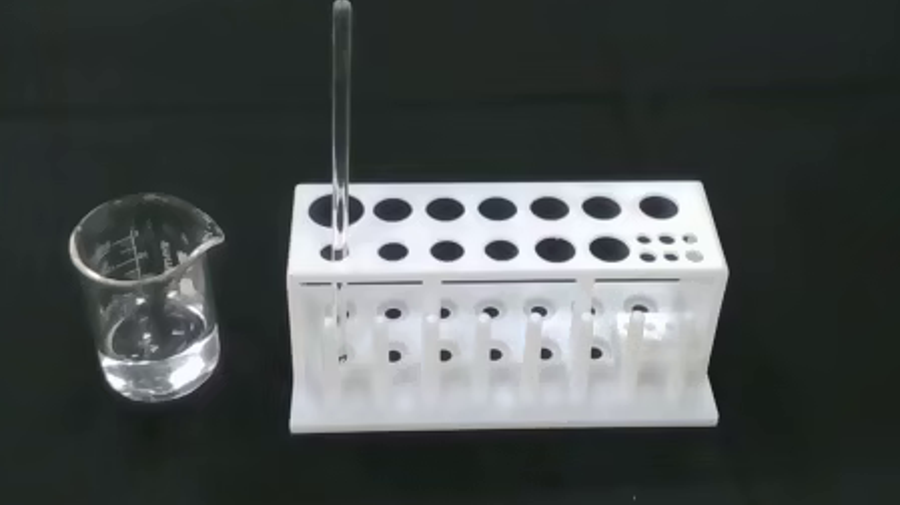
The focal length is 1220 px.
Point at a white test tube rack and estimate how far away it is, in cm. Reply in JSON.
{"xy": [504, 305], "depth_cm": 65.3}
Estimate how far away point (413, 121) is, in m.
0.863
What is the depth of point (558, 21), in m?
0.968
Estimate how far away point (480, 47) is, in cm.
93.7
